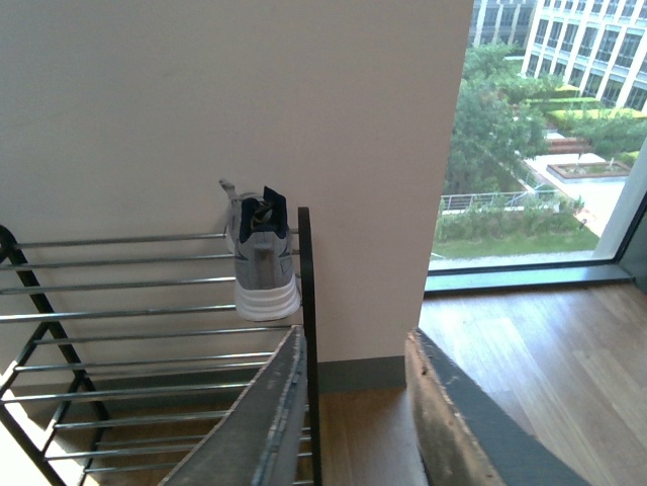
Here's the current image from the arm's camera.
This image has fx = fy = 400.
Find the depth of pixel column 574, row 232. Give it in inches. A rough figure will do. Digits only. 52
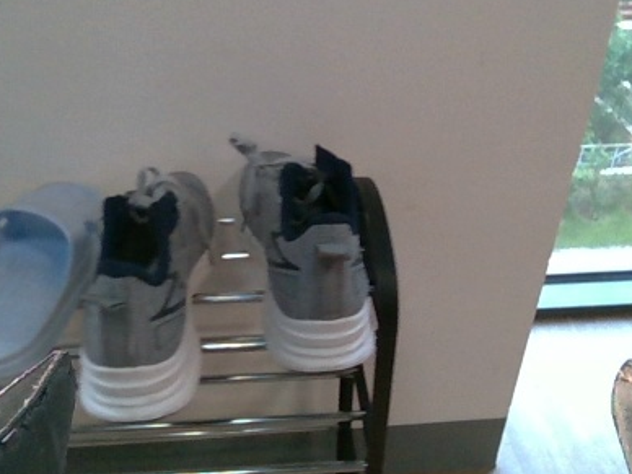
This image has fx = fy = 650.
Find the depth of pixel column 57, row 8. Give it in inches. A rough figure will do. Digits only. 22
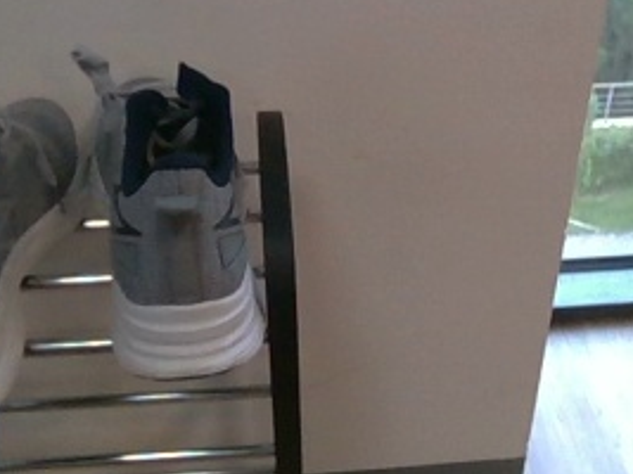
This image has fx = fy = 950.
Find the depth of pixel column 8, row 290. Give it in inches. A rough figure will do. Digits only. 21
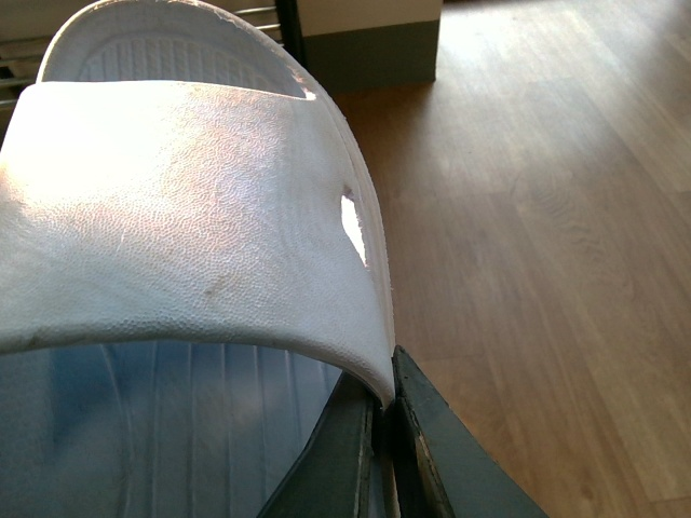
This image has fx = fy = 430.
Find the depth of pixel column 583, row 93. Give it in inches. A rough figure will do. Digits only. 33
